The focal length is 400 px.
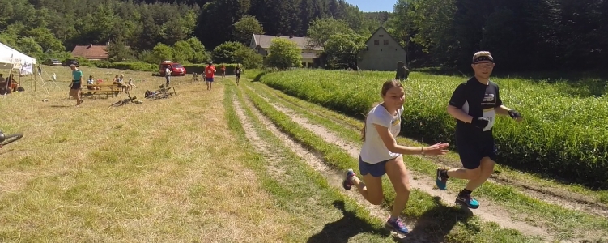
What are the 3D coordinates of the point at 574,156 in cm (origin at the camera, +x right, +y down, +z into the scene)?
(401, 52, 595)

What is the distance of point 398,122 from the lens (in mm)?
3993

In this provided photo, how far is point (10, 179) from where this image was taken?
520cm

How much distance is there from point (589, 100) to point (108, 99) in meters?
17.2

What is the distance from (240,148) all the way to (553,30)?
35.4m

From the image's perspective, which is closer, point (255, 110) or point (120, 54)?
point (255, 110)

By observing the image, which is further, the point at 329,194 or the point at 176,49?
the point at 176,49

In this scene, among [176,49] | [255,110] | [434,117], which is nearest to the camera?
[434,117]

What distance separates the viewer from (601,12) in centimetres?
2858

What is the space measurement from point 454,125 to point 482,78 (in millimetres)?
4607

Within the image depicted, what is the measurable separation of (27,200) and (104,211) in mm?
946

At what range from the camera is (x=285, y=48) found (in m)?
48.0

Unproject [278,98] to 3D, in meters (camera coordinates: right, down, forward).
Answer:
(-1.24, -1.10, 19.04)

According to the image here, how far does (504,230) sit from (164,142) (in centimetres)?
591

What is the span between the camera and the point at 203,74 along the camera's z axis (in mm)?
36578

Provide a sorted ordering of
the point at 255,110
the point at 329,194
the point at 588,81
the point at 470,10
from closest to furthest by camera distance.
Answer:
1. the point at 329,194
2. the point at 255,110
3. the point at 588,81
4. the point at 470,10

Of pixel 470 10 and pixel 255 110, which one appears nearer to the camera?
pixel 255 110

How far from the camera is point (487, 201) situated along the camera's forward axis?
15.9ft

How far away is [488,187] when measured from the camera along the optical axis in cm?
525

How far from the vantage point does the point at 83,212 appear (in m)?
4.08

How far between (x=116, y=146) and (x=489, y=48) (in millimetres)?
36838

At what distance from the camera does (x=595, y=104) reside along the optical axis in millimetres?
8370

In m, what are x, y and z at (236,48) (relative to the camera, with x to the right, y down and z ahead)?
(-11.35, -12.36, 67.41)
